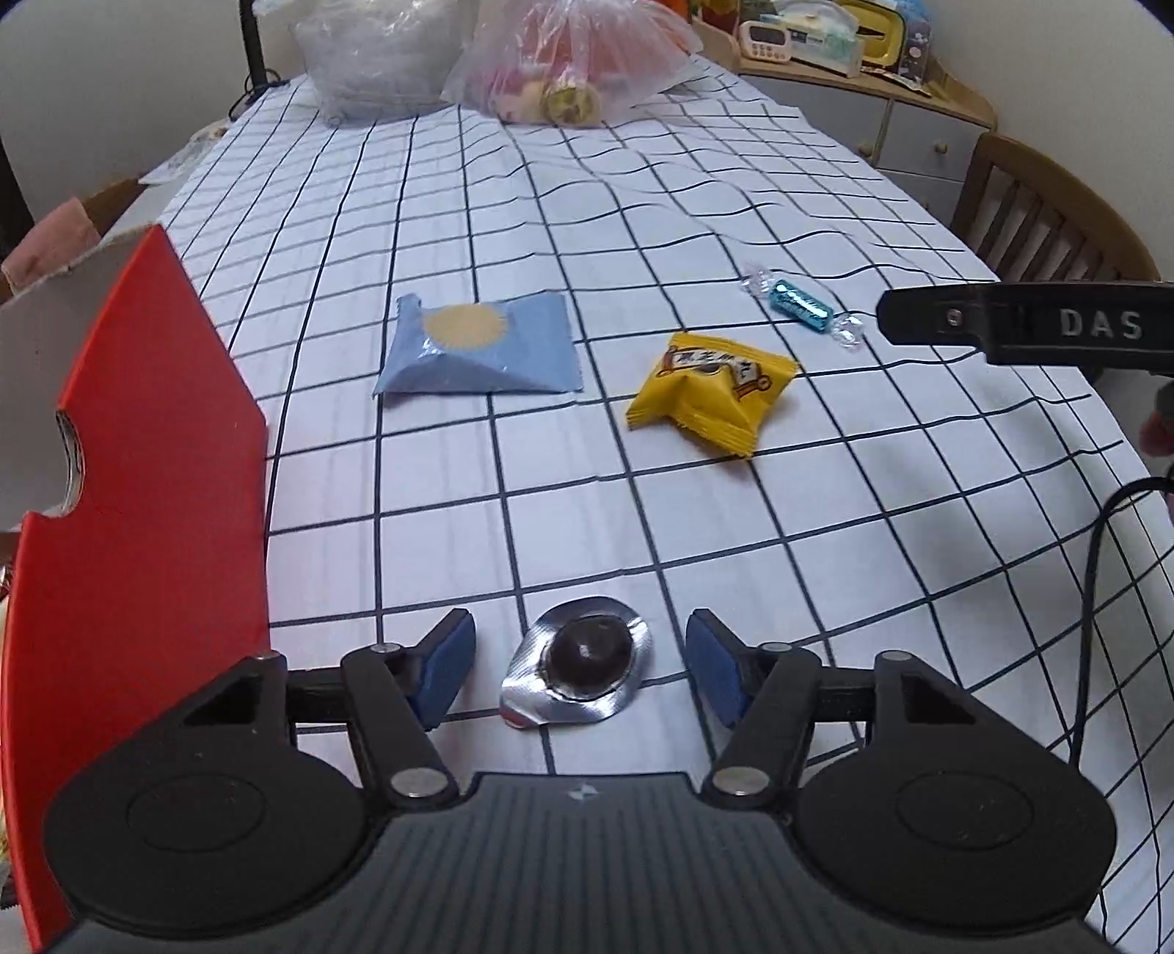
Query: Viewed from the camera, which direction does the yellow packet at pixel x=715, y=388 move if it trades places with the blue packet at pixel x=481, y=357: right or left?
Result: Left
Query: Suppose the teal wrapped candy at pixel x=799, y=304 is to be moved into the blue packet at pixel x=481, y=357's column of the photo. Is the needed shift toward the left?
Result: Yes
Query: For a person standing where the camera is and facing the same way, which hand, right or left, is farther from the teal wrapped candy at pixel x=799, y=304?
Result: Left
